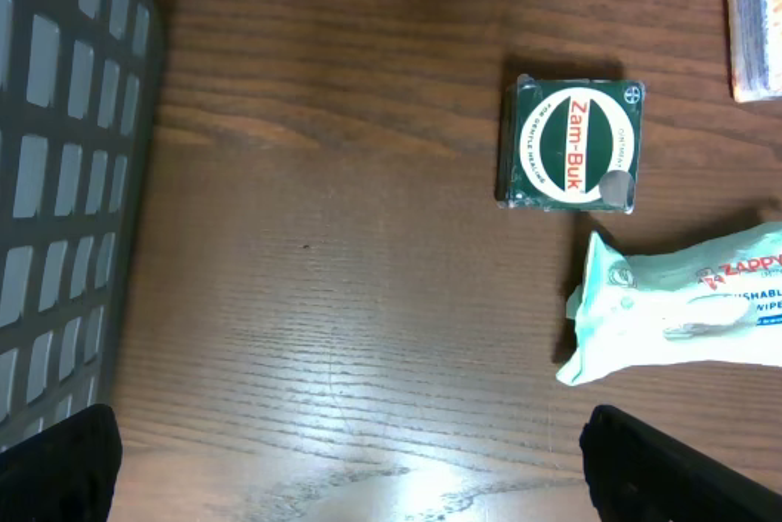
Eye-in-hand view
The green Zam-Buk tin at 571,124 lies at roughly 23.1 cm from the camera.
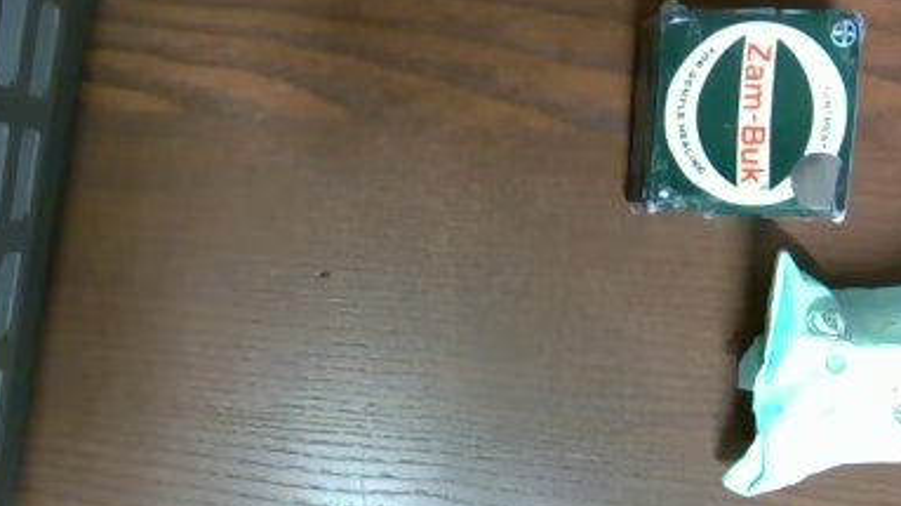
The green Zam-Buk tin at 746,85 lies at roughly 23.3 cm from the camera.
